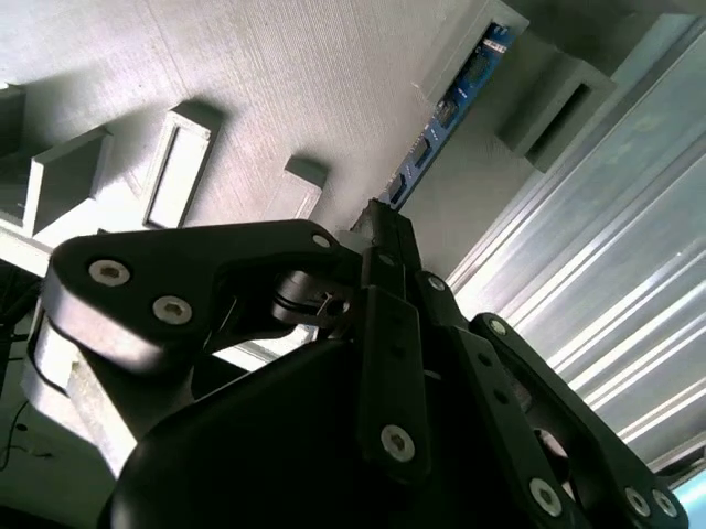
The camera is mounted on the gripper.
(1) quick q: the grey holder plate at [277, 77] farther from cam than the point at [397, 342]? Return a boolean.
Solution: True
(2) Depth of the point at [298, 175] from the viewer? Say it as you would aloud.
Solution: Seventeen centimetres
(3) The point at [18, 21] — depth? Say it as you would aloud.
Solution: Sixteen centimetres
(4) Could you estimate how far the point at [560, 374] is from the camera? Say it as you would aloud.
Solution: Twenty-four centimetres
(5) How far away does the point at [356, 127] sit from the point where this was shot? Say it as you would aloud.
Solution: Seventeen centimetres
